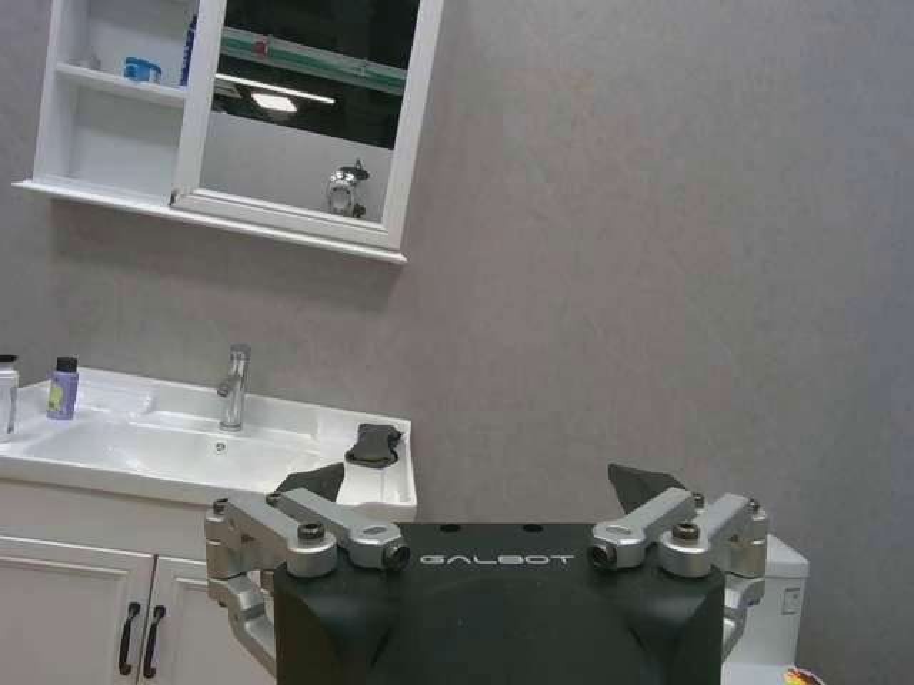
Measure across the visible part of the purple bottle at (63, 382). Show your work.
Actual size ≈ 12.2 cm
Edges: (60, 418), (66, 357)
Size in pixels = √((66 − 60)² + (418 − 357)²) = 61 px
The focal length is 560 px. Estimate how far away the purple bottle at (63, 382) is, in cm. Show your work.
Depth = focal length × actual size ÷ size in pixels = 560 × 12.2 ÷ 61 = 112.0 cm
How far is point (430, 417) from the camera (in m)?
1.34
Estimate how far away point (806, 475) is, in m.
1.45
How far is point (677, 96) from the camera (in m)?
1.29
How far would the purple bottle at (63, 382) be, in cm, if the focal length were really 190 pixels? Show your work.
Depth = focal length × actual size ÷ size in pixels = 190 × 12.2 ÷ 61 = 38.0 cm
